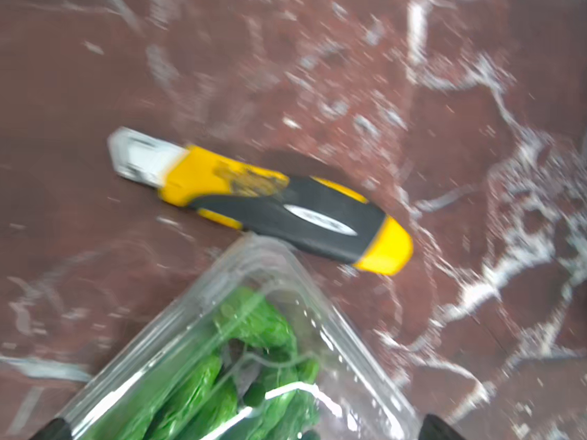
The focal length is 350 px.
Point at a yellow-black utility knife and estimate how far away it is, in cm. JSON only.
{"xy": [305, 211], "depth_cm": 17.2}
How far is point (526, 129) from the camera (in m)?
0.248
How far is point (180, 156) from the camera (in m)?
0.158
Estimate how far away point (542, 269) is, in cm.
25.8
